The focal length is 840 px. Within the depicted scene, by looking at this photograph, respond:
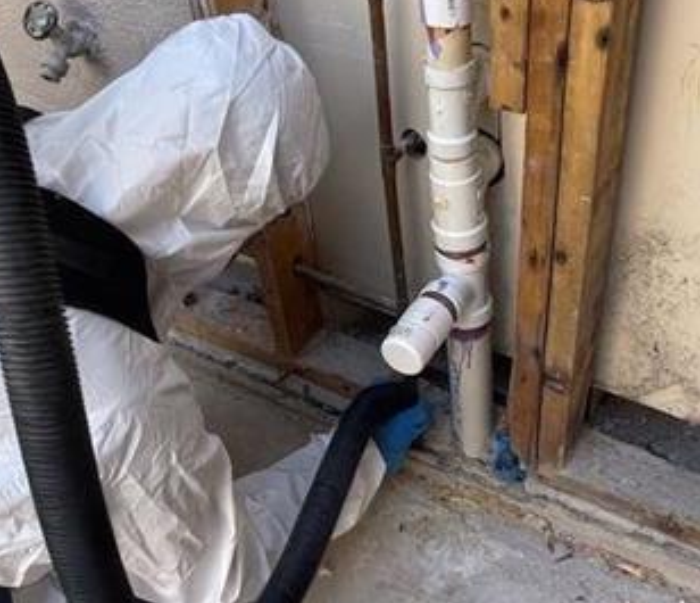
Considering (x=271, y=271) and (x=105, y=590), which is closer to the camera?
(x=105, y=590)

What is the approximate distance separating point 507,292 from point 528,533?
1.31 feet

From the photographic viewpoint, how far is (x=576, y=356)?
116 cm

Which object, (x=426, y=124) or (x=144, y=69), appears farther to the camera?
(x=426, y=124)

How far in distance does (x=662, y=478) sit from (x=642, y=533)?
93 millimetres

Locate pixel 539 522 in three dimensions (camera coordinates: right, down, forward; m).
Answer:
(0.31, 0.36, 1.37)

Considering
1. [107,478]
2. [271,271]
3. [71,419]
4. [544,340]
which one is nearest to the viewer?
[71,419]

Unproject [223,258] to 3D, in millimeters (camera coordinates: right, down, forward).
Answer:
(-155, -55, 1037)

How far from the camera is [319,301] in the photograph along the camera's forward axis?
1.61 m

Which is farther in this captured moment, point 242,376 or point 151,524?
point 242,376

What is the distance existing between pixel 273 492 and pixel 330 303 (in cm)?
45

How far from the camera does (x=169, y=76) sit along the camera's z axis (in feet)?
2.98

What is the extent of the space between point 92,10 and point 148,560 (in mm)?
911

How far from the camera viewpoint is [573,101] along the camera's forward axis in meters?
0.89

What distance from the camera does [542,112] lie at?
3.02ft

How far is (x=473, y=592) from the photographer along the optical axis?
4.36 ft

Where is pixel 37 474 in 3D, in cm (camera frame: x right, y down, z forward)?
(-27, 15, 73)

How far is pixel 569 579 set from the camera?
4.33 feet

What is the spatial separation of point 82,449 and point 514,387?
72cm

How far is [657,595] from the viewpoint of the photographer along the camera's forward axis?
1.28 meters

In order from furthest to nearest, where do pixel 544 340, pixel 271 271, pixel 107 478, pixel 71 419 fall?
pixel 271 271 → pixel 544 340 → pixel 107 478 → pixel 71 419

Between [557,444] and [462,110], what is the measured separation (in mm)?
583

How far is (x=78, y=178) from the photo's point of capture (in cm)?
91
